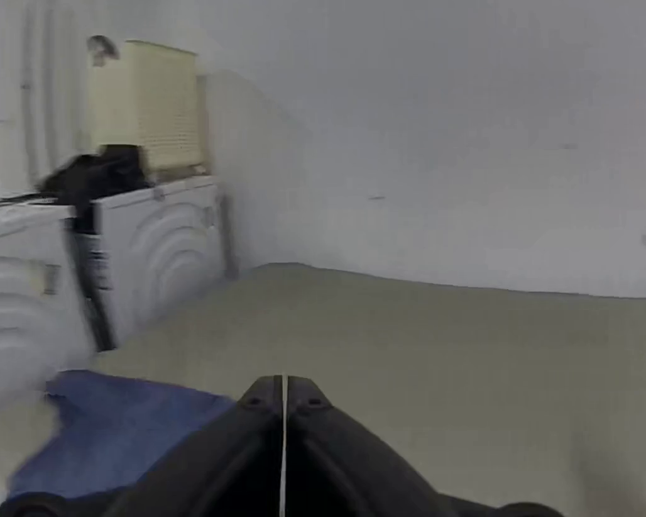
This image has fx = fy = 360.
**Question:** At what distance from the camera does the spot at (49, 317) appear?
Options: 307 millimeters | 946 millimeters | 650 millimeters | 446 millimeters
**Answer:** 650 millimeters

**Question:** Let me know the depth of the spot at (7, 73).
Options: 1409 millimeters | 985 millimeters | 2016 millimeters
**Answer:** 985 millimeters

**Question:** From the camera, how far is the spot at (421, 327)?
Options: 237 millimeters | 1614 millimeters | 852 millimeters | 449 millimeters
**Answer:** 852 millimeters

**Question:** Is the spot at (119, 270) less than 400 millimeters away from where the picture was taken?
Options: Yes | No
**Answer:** No

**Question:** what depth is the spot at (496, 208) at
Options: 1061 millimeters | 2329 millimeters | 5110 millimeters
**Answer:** 1061 millimeters

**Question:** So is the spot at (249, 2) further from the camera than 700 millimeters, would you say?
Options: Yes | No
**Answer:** Yes

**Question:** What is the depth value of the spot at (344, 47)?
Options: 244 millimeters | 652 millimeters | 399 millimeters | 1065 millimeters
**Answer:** 1065 millimeters

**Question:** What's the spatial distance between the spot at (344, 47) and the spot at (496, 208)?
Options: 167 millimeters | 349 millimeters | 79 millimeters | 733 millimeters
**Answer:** 733 millimeters

